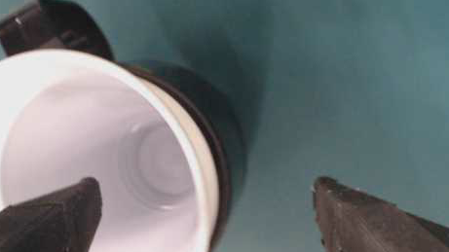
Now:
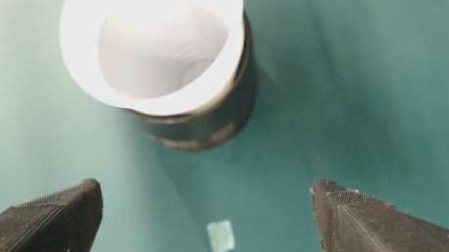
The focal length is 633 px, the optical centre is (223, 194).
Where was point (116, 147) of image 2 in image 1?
hidden
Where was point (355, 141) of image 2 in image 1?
[387, 197]
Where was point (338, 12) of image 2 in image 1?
[343, 9]
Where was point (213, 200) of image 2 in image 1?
out of view
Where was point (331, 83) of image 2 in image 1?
[345, 120]
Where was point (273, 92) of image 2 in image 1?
[266, 143]
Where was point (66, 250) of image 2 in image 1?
on the gripper
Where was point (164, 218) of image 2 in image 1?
out of view
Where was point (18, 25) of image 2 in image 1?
out of view
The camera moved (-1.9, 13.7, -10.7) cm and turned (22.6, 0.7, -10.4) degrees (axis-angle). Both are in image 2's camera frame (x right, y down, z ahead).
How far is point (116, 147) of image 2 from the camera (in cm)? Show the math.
Match in image 1: hidden, so can't triangulate
Depth by eye ≈ 35.4 cm
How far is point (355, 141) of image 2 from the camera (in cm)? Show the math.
Match in image 1: (387, 197)
Lens distortion: small
With the camera's turn undone = (387, 197) rotated by (-22.6, -0.7, 10.4) degrees = (366, 492)
Shift in y = 492 − 141 = 351 px
Pixels from centre = 492 − 194 = 298 px
Depth = (focal length × move down − pixels from centre × move ahead) / shift = (633 × 13.7 − 298 × (-10.7)) / 351 = (8672.1 − (-3188.6)) / 351 = 11860.7 / 351 = 33.8 cm
